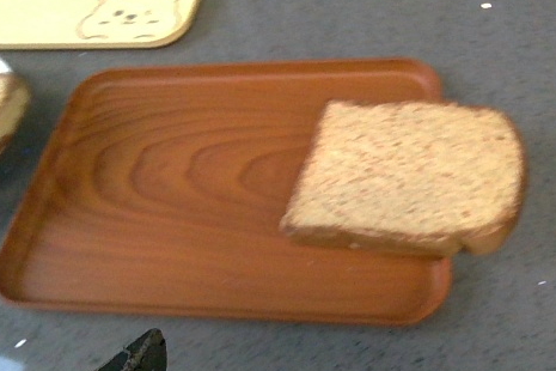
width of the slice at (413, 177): 0.143 m
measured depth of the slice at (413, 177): 0.306 m
